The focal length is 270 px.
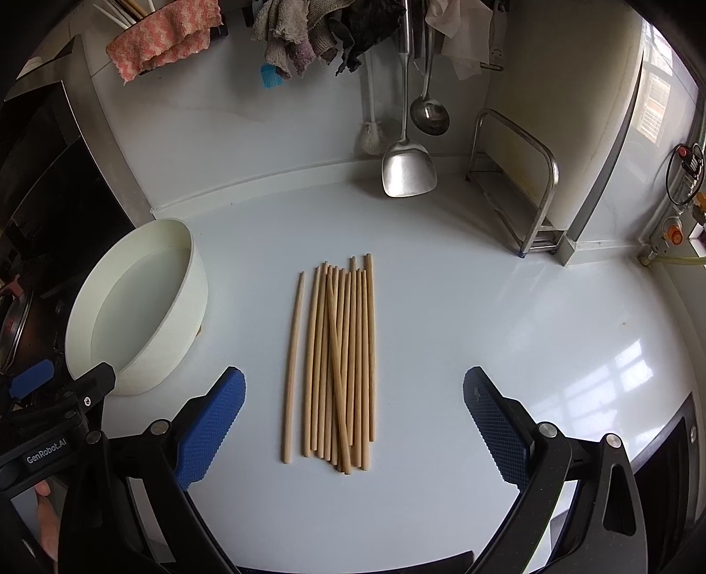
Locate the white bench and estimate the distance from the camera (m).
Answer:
[486,318], 0.303 m

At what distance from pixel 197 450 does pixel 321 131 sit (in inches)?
18.78

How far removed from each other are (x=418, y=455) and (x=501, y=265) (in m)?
0.28

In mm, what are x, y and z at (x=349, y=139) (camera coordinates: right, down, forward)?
(-10, -286, 421)

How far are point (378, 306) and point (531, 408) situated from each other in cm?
21.9

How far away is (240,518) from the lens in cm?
19.3

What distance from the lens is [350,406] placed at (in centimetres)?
25.5

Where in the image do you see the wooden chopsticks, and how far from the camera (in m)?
(340, 362), 0.282 m

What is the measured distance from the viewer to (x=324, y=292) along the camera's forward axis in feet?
1.10

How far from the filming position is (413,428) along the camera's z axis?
0.797 ft

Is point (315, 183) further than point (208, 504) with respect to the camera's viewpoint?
Yes

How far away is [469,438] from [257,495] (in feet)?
0.73

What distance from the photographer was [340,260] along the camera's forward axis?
36.8 cm

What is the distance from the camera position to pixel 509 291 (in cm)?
32.2

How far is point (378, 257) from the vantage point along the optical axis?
36.7 cm

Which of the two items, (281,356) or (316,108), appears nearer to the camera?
(281,356)

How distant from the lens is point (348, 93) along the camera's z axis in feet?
1.14

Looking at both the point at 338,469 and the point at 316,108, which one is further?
the point at 316,108

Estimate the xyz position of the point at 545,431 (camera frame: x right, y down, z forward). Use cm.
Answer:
(5.9, 4.0, 6.2)
